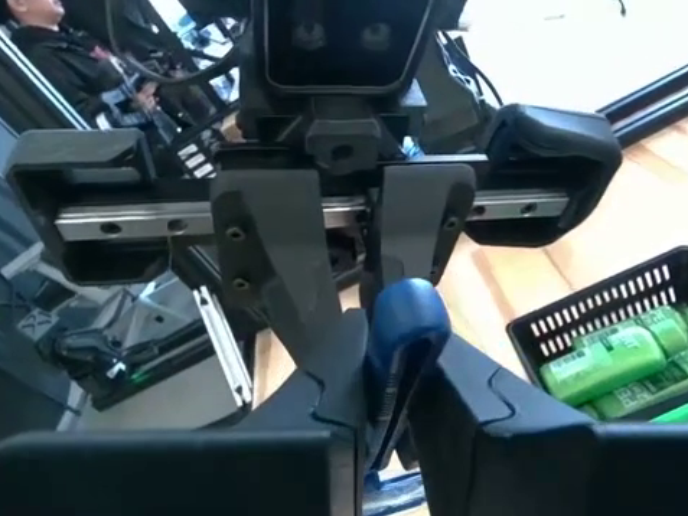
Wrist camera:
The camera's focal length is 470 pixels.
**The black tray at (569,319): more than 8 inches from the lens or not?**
yep

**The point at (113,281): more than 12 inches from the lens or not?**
nope

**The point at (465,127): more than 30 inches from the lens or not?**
nope

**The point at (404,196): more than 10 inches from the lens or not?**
nope

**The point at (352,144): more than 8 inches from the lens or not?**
nope

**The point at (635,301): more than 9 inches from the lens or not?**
yep

